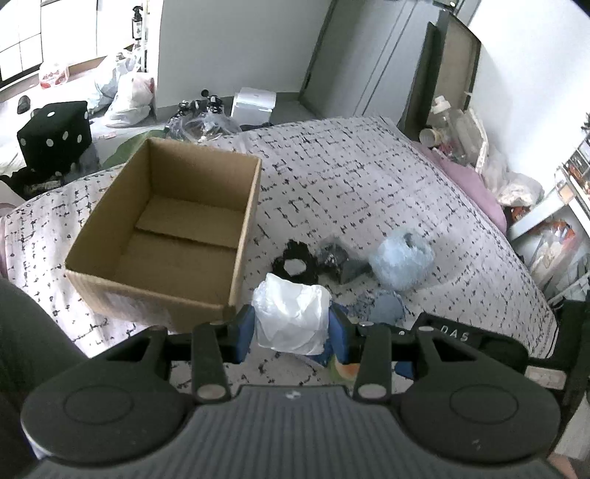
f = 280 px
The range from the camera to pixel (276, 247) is 37.0 centimeters.
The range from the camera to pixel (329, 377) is 27.3 centimeters.
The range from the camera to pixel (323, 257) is 34.2 centimeters.
